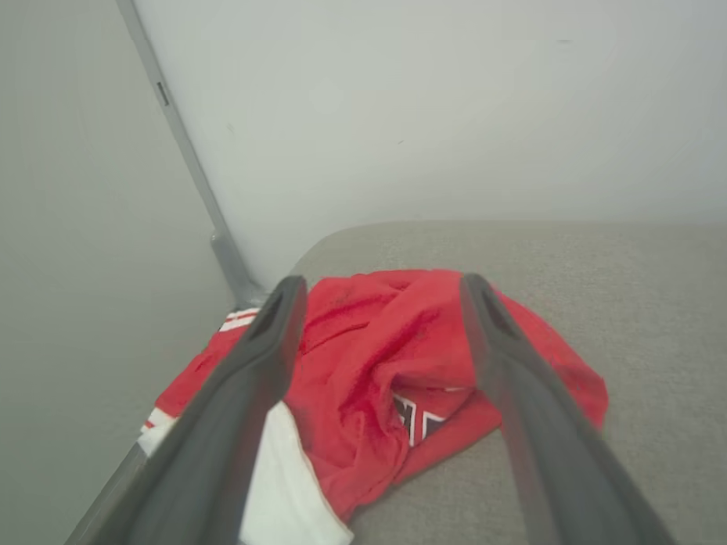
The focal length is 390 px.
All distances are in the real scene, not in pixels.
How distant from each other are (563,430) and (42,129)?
63.3 centimetres

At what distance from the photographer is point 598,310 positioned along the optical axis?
284mm

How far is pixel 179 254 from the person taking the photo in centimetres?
70.9

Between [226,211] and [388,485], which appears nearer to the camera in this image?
[388,485]

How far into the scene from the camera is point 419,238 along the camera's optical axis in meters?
0.434

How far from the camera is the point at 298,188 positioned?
2.268 ft

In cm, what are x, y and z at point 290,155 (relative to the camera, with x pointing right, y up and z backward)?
(-12.3, 20.0, -65.4)

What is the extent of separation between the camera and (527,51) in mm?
442

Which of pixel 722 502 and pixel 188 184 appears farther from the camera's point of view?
pixel 188 184

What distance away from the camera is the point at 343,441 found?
21.9cm

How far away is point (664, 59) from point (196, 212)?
75.4 centimetres

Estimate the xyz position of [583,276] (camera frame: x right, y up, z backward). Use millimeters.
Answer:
(194, -4, -320)

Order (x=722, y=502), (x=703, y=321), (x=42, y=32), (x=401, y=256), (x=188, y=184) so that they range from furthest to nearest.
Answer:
(x=188, y=184) → (x=42, y=32) → (x=401, y=256) → (x=703, y=321) → (x=722, y=502)

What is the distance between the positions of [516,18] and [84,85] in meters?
0.566

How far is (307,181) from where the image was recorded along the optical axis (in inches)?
26.59

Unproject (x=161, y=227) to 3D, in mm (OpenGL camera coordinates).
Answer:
(-337, 77, -665)

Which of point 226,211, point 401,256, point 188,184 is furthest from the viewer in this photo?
point 226,211

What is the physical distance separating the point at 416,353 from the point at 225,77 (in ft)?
1.866

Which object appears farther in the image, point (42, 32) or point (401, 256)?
point (42, 32)

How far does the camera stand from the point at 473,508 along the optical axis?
0.203 meters

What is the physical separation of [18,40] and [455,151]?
55.5 centimetres

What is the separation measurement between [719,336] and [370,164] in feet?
1.622

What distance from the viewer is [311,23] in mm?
509
